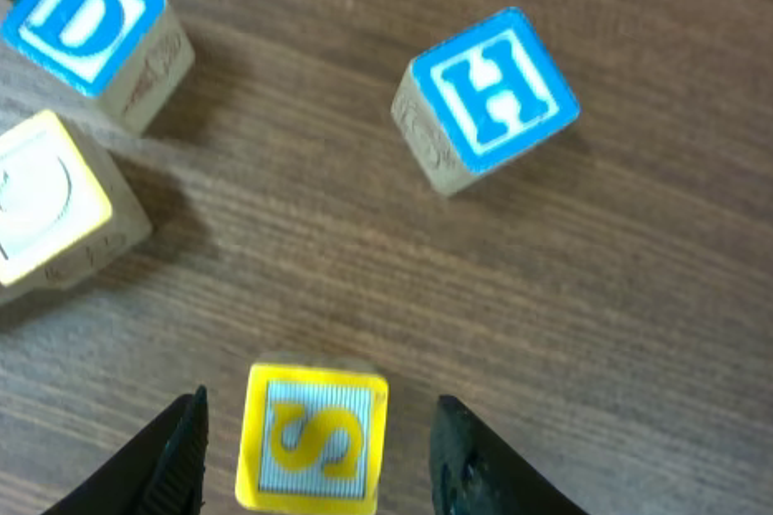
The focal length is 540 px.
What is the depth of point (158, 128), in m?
0.152
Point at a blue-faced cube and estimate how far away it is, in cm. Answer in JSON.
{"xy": [484, 101], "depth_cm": 12.2}
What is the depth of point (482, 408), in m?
0.143
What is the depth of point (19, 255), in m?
0.117
